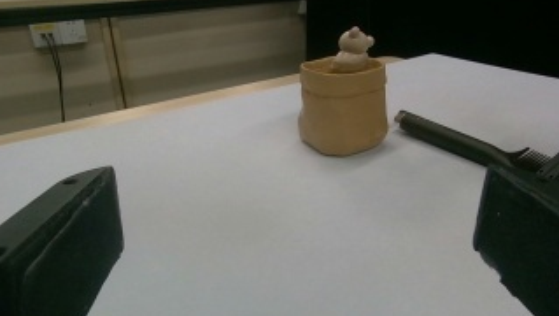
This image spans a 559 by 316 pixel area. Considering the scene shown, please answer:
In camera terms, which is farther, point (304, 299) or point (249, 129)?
point (249, 129)

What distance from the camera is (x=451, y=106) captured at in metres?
0.468

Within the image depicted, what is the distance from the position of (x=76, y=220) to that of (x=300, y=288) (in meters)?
0.162

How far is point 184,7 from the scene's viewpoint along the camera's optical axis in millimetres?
1418

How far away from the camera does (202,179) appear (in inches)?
12.41

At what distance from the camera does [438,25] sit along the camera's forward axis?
1.114 m

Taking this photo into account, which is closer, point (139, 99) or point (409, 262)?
point (409, 262)

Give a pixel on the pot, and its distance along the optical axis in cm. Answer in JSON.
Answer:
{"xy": [342, 106], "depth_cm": 32.4}

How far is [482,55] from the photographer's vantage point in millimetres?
1014

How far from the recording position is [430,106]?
0.468 m

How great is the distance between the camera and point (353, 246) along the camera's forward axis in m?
0.242

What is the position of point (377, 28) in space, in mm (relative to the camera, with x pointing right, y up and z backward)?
(340, 449, -1338)

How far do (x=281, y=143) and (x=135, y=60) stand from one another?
124.5 centimetres

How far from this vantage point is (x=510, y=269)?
0.273 ft

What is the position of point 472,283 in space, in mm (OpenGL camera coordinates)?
(107, -70, -216)

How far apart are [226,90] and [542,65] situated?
74.6 centimetres

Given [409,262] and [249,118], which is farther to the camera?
[249,118]

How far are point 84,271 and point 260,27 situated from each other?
1682mm
